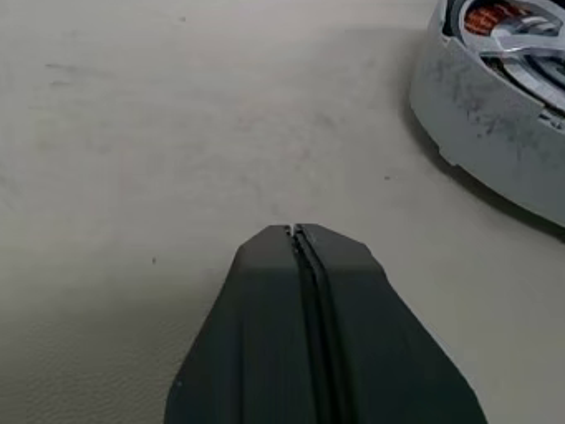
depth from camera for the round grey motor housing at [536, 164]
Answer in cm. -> 13.9
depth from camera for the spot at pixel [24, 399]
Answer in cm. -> 9.4
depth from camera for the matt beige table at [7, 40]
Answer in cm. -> 16.1
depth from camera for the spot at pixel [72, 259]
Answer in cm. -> 11.5
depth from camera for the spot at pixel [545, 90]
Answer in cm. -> 14.1
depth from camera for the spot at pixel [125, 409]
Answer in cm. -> 9.6
